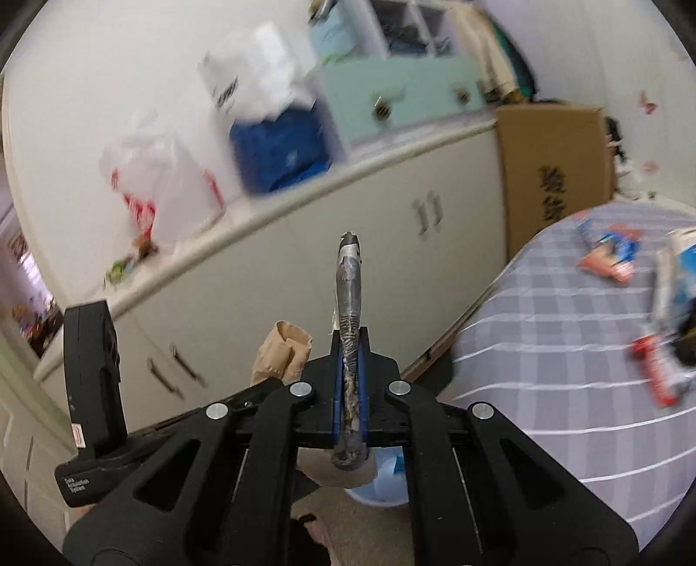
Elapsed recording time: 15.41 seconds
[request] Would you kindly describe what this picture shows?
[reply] The picture shows a wide-angle indoor view in which a black gripper is positioned before a row of white cabinets topped with bags, with a brown box and a surface covered in grey checked cloth to the right.
[request] Of pixel (550, 416) and pixel (516, 94), which one is farther from the camera?
[reply] Pixel (516, 94)
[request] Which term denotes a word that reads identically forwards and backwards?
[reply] A palindrome.
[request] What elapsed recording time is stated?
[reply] The stated elapsed recording time is 15.41 seconds.
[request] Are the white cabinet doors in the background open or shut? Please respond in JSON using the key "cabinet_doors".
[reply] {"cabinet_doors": "shut"}
[request] Could you estimate how much farther the table at (544, 348) is from the camera than the point at (348, 304)?
[reply] 3.7 cm
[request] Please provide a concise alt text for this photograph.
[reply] A black gripper holds a slender silver-grey object upright in a room with white cabinets and a checked cloth surface.
[request] Estimate the camera's range to the cardboard box at (553, 174).
[reply] 73.1 cm
